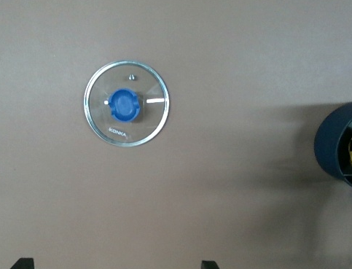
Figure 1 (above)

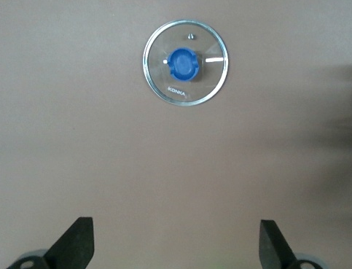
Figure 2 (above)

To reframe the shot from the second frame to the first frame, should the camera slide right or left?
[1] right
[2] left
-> 1
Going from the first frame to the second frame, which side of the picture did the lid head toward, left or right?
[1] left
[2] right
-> 2
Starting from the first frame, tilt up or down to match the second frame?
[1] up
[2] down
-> 2
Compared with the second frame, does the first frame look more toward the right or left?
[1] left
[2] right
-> 2
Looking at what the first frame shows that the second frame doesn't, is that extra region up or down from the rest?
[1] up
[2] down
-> 1
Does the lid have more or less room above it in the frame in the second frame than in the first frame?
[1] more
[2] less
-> 2
